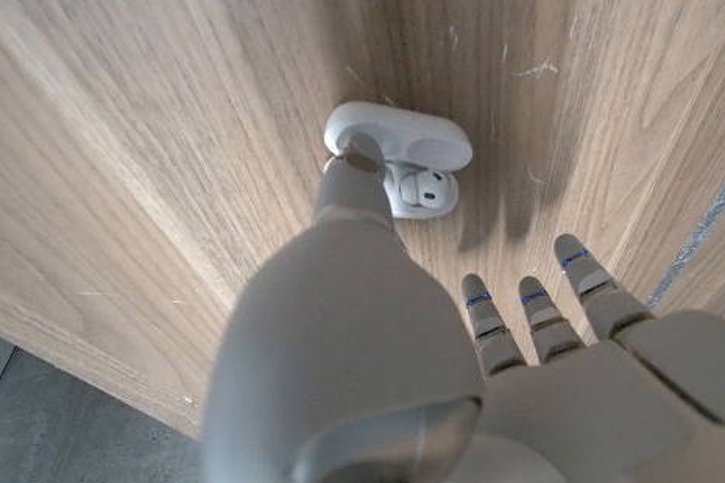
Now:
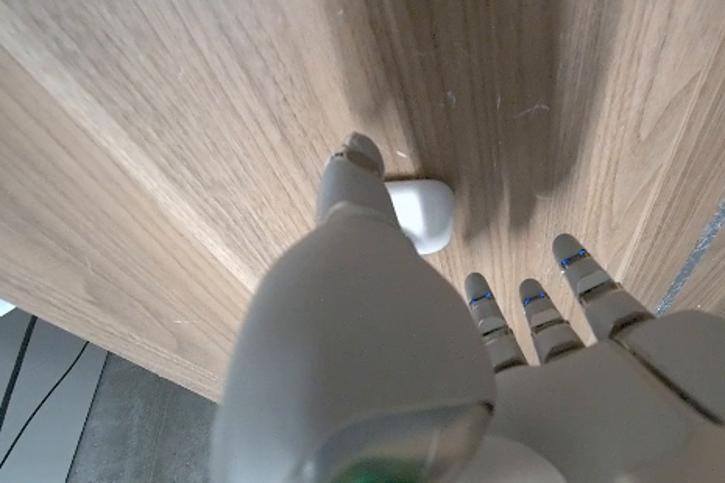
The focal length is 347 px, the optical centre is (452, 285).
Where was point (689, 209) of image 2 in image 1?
[677, 215]
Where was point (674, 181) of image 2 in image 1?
[667, 181]
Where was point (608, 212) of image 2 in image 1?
[601, 208]
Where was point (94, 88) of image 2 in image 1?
out of view
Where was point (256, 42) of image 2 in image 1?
out of view
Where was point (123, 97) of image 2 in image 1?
out of view
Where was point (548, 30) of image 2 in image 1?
out of view
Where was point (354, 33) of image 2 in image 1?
out of view
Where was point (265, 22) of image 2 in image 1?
out of view
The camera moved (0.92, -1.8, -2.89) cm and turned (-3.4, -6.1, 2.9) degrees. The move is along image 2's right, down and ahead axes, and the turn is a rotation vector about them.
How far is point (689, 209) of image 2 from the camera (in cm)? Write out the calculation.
In image 1: (677, 215)
Lens distortion: small
Corrected for the turn = (677, 215) rotated by (3.4, 6.1, -2.9) degrees = (733, 173)
Disparity in x = 733 - 689 = 44 px
Pixels from centre = 733 - 452 = 281 px
Depth = (focal length * move right - pixels from centre * move ahead) / disparity = (347 * 0.92 - 281 * (-2.89)) / 44 = (319.24 - (-812.09)) / 44 = 1131.33 / 44 = 25.7 cm
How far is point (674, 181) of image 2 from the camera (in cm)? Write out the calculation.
In image 1: (667, 181)
Lens distortion: small, but non-square pixels can throw off triangulation
Depth: about 23.3 cm
